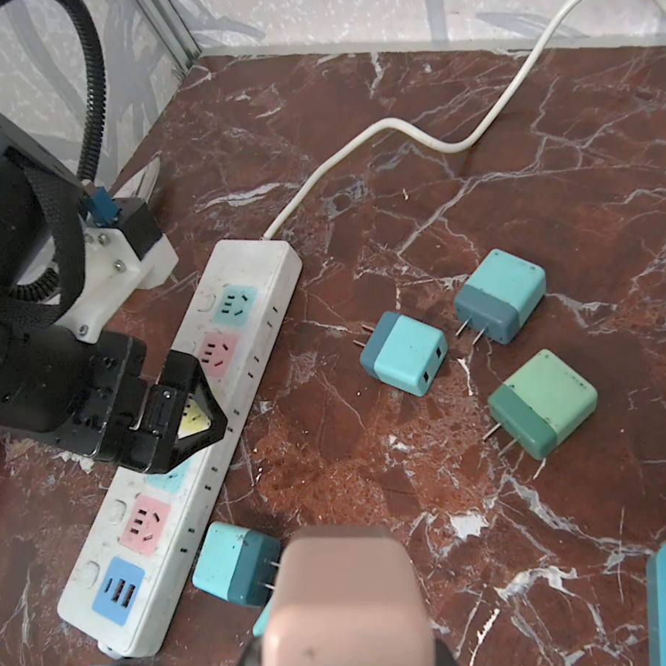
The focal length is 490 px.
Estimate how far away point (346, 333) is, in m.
0.384
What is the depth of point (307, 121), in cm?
51.3
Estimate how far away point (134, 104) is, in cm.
68.9
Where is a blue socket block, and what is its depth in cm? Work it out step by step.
Pixel: (405, 351)
Opposite edges: (370, 336), (438, 370)
Size in the image = sqrt((438 - 370)^2 + (370 - 336)^2) = 76 px
True size ≈ 5.1 cm
Depth = focal length * true size / size in the image = 490 * 5.1 / 76 = 32.9 cm
